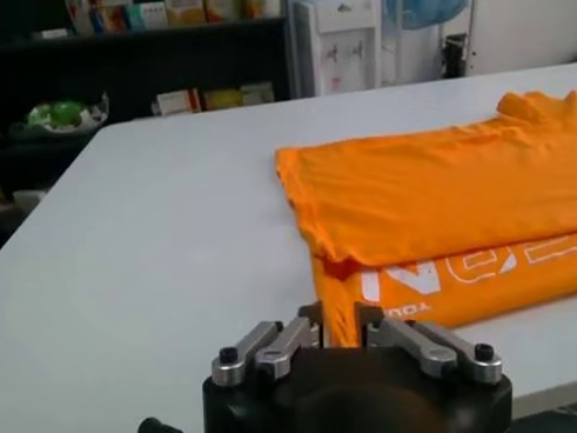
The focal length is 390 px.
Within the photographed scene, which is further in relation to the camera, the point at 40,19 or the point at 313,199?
the point at 40,19

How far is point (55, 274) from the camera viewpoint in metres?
0.35

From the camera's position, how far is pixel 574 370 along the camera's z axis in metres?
0.21

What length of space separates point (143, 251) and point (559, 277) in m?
0.34

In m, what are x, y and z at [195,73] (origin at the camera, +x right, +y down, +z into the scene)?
(-0.423, -0.658, 1.831)

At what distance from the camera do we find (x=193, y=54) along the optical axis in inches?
70.37

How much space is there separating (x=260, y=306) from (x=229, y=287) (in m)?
0.04

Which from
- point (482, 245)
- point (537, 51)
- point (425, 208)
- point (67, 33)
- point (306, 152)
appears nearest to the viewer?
point (482, 245)

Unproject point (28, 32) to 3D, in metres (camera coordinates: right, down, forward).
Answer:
(-1.060, -0.754, 1.690)

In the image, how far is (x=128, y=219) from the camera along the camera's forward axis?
41.3 centimetres

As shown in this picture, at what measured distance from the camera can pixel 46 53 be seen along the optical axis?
1.73 metres

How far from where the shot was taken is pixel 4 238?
1784 millimetres

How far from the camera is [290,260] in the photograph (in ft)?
1.06

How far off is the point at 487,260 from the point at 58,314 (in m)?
0.33

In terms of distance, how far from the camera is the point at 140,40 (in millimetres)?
1737

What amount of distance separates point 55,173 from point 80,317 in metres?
1.99

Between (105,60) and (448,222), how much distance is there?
1845mm

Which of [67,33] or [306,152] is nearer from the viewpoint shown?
[306,152]

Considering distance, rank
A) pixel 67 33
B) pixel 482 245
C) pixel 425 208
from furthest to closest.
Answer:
1. pixel 67 33
2. pixel 425 208
3. pixel 482 245

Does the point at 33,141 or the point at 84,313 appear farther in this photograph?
the point at 33,141

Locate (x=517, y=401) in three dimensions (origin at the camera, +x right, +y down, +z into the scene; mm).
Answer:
(131, 106, 207)

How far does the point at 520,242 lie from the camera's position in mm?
302

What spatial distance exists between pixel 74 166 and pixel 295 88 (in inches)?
54.11
